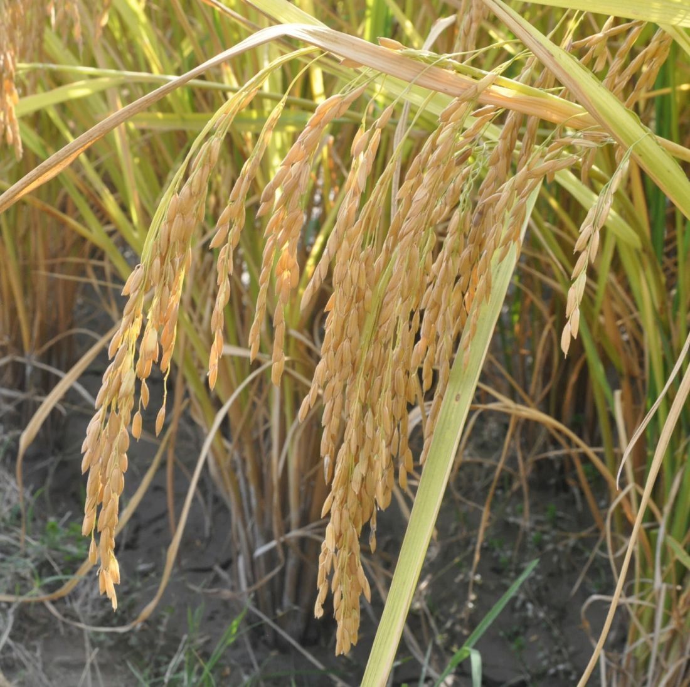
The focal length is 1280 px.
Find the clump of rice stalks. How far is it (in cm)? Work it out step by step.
Location: (152, 342)
Edges: (102, 591), (251, 81)
Apparent size = √((251 - 102)² + (591 - 81)²) = 531 px
Physical size ≈ 15.5 cm
Distance = focal length × physical size / apparent size = 1280 × 15.5 / 531 = 37.4 cm
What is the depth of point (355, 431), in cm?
38.2
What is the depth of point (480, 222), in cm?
40.9
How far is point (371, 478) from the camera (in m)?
0.386
